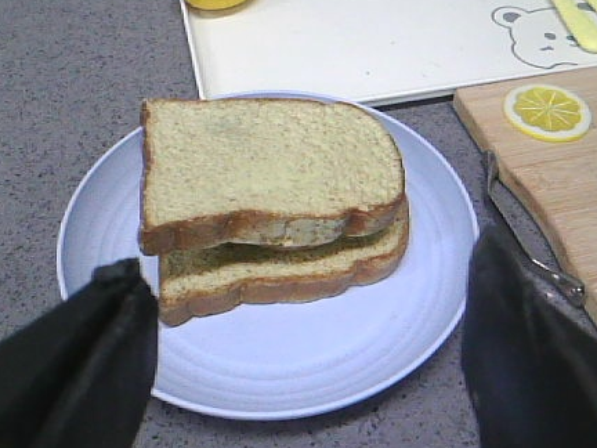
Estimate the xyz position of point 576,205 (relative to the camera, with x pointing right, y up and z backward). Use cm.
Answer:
(16.4, 1.1, -39.5)

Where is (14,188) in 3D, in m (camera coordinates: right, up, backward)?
(-0.177, 0.023, -0.432)

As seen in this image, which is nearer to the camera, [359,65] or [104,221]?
[104,221]

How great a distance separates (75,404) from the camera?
0.084 m

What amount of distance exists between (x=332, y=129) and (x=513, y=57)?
0.213 meters

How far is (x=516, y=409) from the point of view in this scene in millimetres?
96

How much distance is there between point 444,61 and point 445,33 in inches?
1.60

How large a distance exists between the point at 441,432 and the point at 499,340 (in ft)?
0.796

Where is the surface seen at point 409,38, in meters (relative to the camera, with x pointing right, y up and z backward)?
(0.090, 0.151, -0.538)

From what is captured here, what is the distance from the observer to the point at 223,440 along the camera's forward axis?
12.82 inches

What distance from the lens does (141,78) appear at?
0.508 metres

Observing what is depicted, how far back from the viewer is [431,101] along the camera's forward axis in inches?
19.11

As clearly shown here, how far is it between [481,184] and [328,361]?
0.161 m

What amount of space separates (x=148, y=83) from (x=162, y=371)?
0.816ft

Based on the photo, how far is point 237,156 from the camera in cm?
36.2

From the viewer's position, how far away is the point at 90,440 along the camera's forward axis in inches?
3.53

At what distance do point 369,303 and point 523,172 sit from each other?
0.133m

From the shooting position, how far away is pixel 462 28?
0.547 meters

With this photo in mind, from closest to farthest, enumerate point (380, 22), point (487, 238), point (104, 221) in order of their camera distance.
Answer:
point (487, 238) → point (104, 221) → point (380, 22)

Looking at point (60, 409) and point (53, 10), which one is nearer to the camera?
point (60, 409)

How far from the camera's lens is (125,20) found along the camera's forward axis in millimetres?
562

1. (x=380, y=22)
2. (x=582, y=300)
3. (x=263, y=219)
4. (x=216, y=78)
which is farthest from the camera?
(x=380, y=22)
